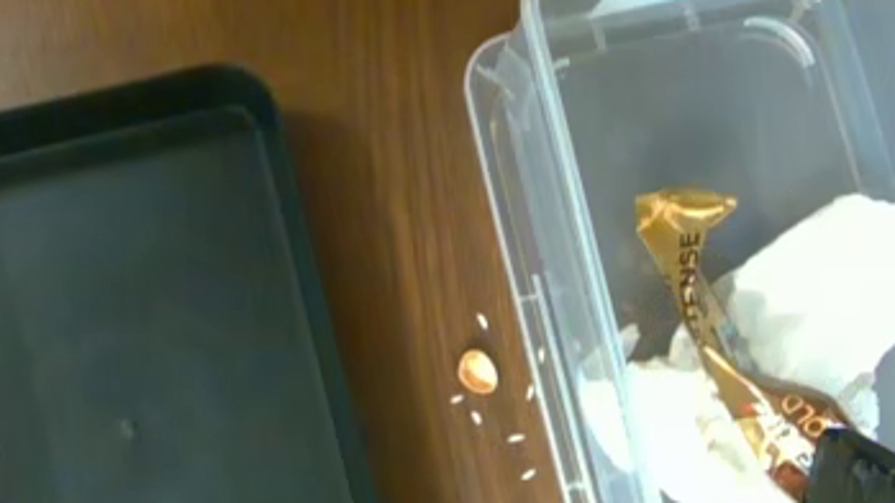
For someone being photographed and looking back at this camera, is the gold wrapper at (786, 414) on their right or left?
left
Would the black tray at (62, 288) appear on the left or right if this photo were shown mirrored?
right
